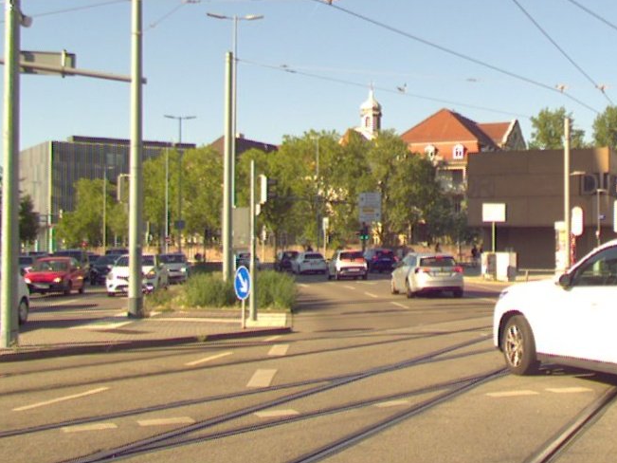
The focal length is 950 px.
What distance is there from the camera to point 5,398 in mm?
10702

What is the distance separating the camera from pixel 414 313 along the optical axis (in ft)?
91.3

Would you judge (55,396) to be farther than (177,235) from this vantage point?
No

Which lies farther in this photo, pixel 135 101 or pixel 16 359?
pixel 135 101

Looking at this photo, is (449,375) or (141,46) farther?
(141,46)

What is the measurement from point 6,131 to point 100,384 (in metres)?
4.59

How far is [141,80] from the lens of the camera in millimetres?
21854

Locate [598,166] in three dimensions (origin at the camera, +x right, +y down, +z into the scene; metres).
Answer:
(17.92, -3.88, 56.90)

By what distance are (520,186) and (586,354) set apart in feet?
165

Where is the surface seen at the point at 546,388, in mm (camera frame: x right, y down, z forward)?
(2724, 1741, 10564)

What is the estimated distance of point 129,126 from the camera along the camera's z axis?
71.2ft

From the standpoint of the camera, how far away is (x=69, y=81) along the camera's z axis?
21728mm

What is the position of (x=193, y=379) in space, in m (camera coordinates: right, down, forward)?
(-1.41, 1.82, 12.07)

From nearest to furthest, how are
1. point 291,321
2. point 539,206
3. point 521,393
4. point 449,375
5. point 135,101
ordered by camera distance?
point 521,393 < point 449,375 < point 135,101 < point 291,321 < point 539,206

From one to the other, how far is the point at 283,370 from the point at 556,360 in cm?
411

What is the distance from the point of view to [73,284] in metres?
35.3

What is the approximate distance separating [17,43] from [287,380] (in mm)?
6595

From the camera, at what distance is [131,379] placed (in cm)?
1213

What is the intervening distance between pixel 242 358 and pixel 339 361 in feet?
5.59

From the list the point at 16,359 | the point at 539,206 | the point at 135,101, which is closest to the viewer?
the point at 16,359

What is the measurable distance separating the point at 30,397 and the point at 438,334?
1009 centimetres

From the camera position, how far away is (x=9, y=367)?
1334 centimetres

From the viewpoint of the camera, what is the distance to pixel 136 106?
21.8 m
